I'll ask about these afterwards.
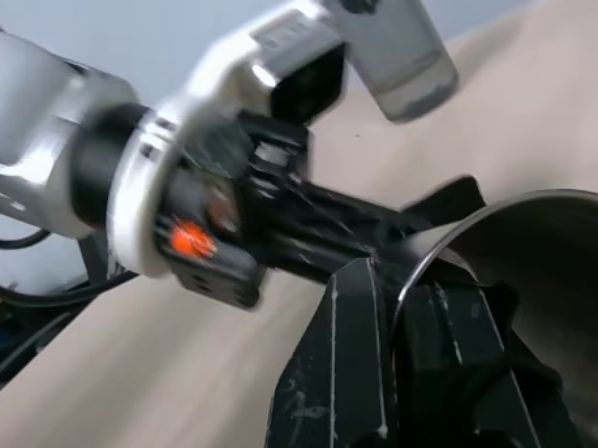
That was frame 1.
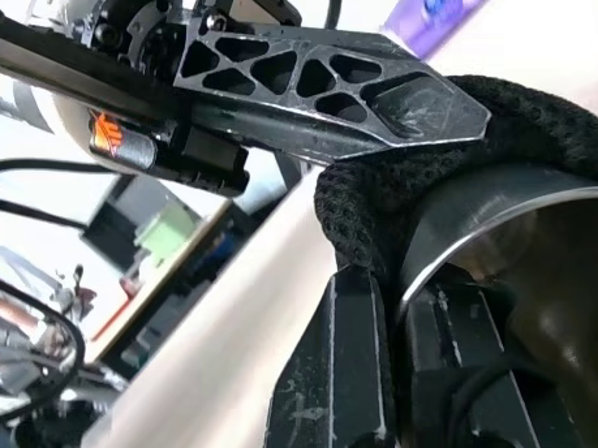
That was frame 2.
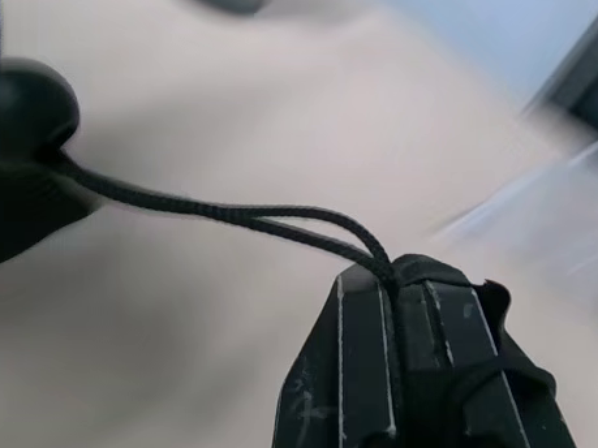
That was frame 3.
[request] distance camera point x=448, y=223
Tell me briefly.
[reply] The depth is 333 millimetres.
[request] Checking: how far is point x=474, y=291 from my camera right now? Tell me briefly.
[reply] Around 75 millimetres.
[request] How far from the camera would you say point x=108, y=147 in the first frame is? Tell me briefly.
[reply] It's roughly 179 millimetres from the lens.
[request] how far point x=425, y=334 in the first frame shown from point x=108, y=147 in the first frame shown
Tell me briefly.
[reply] Somewhere around 145 millimetres.
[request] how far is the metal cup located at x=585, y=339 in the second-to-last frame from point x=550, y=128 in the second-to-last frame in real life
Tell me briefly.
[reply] Roughly 58 millimetres in a straight line.
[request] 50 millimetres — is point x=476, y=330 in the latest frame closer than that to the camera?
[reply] no
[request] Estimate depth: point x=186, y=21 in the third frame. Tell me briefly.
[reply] Estimated at 389 millimetres.
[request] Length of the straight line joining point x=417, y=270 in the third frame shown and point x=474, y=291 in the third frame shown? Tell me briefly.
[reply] Close to 10 millimetres.
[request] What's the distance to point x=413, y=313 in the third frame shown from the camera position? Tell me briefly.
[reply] Estimated at 72 millimetres.
